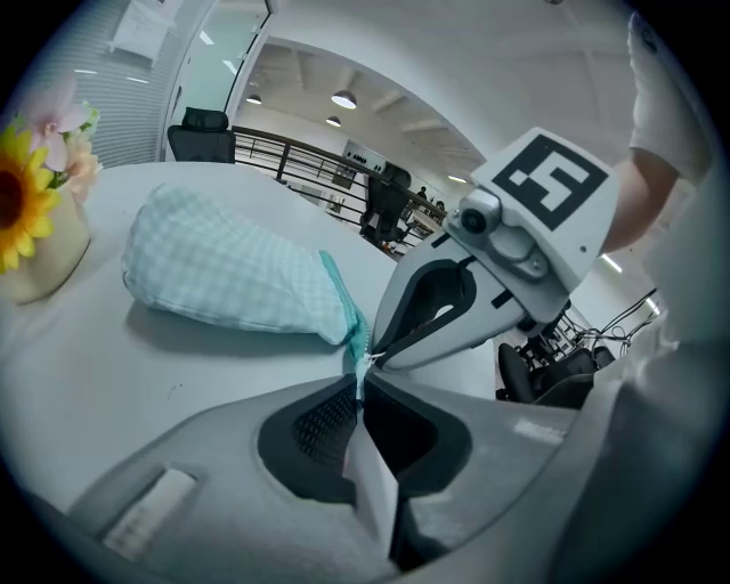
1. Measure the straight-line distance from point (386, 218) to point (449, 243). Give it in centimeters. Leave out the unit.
178.9
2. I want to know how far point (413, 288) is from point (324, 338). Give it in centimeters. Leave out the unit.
7.9
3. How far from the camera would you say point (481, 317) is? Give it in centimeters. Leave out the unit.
9.4
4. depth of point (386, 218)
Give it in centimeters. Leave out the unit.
174.3
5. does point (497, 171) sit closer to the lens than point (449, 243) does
yes
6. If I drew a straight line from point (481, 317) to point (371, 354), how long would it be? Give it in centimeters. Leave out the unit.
8.2
